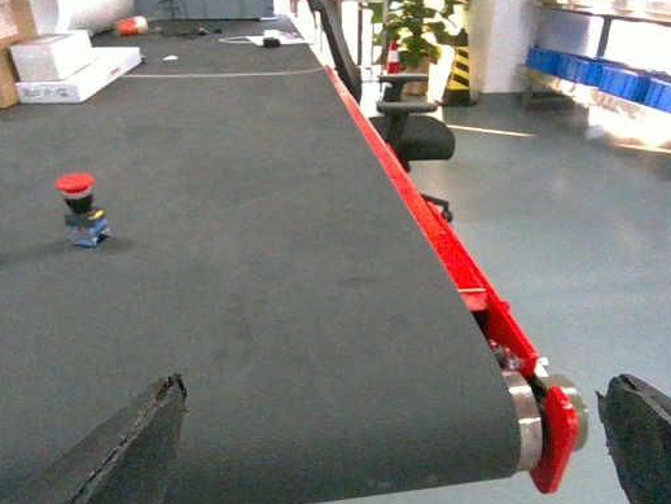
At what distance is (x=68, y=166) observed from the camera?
0.857 meters

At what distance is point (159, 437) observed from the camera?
8.8cm

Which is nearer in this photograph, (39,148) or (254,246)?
(254,246)

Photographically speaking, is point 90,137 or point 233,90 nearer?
point 90,137

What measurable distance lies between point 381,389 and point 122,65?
1.441 metres

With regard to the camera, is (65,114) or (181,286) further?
(65,114)

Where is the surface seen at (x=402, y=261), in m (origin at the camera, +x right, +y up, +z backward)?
(0.075, -0.011, -0.587)

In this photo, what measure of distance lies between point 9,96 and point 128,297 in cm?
92.3

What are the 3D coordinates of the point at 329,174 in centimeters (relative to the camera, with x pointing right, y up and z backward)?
(-0.9, 12.4, -83.8)

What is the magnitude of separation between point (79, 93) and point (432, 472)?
47.04 inches

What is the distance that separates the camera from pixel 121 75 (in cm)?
150.3

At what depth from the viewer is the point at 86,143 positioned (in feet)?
3.183

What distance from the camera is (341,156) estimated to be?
0.914m

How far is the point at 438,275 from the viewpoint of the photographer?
555 mm

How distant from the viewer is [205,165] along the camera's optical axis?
872 mm

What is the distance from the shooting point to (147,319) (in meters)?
0.486

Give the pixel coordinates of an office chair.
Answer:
(404, 127)

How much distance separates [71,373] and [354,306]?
0.829 ft
